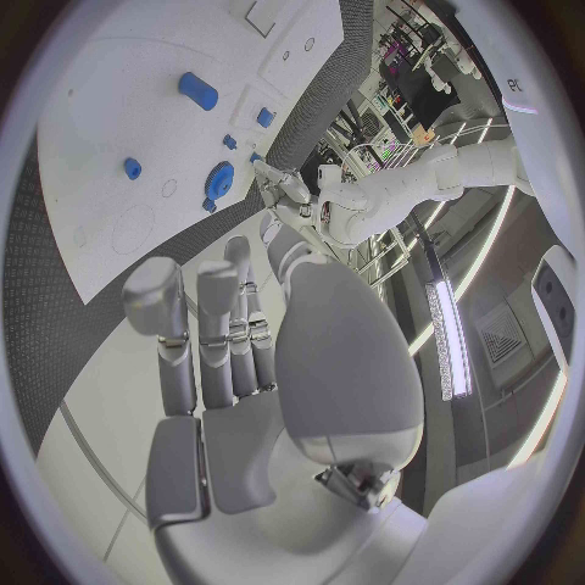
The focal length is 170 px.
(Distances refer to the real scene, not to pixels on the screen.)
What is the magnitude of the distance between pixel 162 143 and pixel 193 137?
43mm

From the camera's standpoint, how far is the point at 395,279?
9.069 feet

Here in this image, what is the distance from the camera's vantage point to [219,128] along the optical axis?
171mm

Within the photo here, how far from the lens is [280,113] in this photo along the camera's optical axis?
0.24 m

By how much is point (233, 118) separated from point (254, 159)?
0.12 meters

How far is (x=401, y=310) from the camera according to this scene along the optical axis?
2.40 meters

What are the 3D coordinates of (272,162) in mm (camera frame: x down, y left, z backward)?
(-303, 41, -419)

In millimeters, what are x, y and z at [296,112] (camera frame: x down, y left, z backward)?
(-342, -24, -299)

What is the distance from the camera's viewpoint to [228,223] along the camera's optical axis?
1.517ft

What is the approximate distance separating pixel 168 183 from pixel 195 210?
0.326 feet

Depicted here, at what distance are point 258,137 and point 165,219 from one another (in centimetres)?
21.0

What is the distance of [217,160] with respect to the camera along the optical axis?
218mm

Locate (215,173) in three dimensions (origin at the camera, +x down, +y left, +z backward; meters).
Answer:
(-0.156, 0.116, -0.226)

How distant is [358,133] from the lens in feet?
1.98

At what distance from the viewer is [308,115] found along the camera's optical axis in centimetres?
34.7

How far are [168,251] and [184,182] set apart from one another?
0.432 ft

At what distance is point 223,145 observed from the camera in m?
0.20

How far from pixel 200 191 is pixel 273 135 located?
0.19 metres
